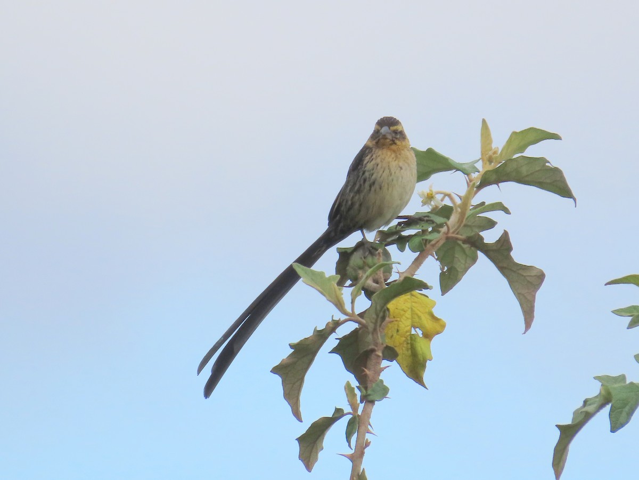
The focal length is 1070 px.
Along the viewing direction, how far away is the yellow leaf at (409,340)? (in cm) Approximately 94.4 cm.
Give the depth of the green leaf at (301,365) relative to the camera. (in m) It's roughly 0.939 m from the lens.
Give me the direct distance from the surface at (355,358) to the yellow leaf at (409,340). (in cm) Straight line: 5.3 cm.
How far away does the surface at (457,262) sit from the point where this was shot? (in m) Approximately 1.008 m.
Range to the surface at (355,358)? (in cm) I'd say 92.4 cm.
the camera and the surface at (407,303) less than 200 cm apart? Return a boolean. true
